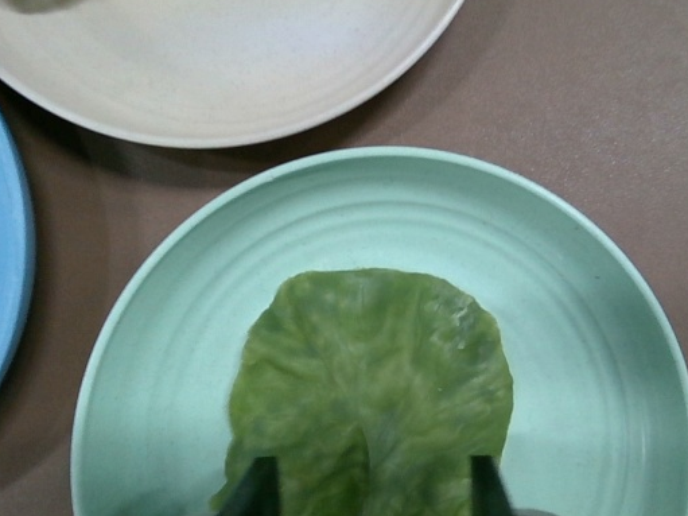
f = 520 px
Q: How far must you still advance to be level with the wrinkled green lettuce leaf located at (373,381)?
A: 10 mm.
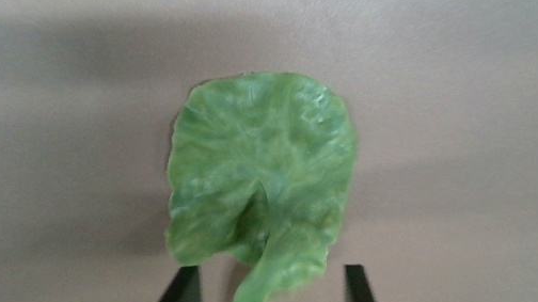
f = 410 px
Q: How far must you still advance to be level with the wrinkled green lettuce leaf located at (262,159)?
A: 36 mm.
